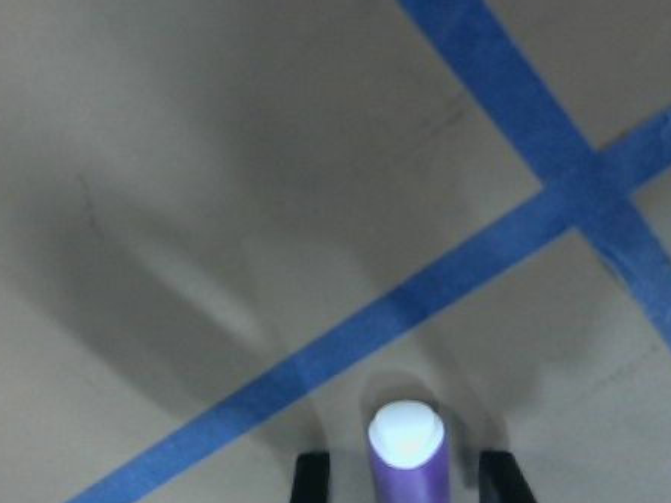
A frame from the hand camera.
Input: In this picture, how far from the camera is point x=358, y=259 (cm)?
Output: 12.9 cm
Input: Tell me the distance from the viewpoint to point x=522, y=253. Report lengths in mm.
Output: 127 mm
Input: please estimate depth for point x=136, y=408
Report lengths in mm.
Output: 150 mm
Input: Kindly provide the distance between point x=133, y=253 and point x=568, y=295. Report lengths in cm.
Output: 8.2 cm
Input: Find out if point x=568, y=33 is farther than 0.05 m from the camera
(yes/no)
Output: Yes
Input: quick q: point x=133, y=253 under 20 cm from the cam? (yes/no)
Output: Yes
